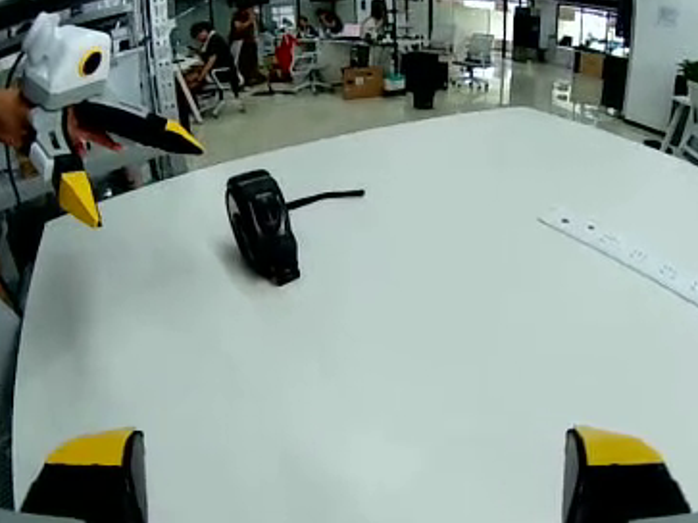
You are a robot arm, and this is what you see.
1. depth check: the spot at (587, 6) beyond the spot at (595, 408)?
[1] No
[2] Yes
2
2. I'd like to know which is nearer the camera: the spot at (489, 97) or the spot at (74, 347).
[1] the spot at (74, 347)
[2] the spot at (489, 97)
1
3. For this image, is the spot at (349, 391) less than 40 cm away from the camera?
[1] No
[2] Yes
2
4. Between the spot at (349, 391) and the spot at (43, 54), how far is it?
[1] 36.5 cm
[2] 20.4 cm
1
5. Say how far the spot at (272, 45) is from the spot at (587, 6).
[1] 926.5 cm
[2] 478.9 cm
2
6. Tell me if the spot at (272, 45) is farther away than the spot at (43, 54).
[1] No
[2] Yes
2
